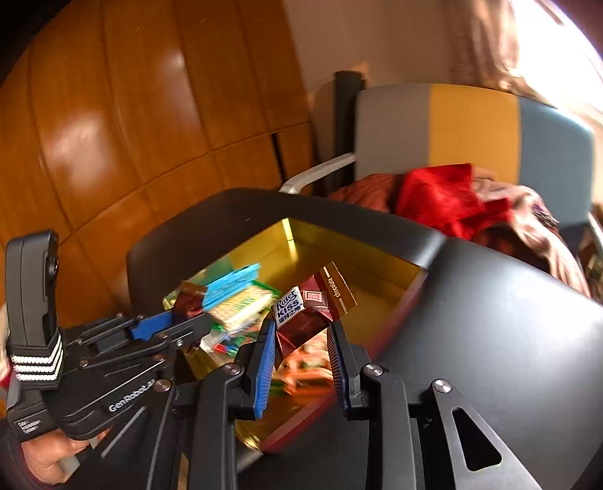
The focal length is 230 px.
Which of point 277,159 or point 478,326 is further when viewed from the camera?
point 277,159

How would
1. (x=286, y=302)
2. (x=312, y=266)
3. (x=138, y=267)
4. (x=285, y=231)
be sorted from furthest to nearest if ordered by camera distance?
(x=138, y=267) → (x=285, y=231) → (x=312, y=266) → (x=286, y=302)

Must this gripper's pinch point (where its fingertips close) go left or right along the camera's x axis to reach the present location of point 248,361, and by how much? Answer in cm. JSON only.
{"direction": "left", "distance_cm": 2.2}

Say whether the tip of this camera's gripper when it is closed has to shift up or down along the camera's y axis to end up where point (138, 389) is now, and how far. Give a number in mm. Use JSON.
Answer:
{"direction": "down", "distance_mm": 24}

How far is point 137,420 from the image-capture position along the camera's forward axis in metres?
0.047

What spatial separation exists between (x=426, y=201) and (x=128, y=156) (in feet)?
3.693

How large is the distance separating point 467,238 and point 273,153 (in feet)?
3.716

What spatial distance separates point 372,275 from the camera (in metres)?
0.335

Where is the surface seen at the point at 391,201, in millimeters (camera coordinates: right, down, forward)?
(299, -208, 701)

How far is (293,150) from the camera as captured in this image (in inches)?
52.80

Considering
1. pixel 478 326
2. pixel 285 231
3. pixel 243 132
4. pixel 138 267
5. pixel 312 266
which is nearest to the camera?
pixel 478 326

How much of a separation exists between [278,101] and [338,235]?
1227 mm

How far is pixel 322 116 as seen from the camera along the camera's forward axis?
1.289 meters

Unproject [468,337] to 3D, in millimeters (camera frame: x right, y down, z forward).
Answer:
(211, 91, 224)

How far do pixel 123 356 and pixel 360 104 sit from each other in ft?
3.895

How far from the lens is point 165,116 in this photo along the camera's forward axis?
0.751 m

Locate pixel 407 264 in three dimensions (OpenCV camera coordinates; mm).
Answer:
(137, -1, 273)

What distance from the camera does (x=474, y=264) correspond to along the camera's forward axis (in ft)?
1.026

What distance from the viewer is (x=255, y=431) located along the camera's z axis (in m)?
0.193

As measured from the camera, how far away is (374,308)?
29.0 centimetres

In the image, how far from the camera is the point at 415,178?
642mm

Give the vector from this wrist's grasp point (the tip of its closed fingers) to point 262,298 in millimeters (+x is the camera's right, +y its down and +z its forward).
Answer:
(-51, 9, 175)

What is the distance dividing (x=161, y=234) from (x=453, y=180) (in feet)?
3.366

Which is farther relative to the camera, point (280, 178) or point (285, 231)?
point (280, 178)

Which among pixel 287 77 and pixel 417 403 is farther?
pixel 287 77

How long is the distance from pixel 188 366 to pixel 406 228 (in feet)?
1.481

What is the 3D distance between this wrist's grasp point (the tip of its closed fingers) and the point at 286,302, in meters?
0.021
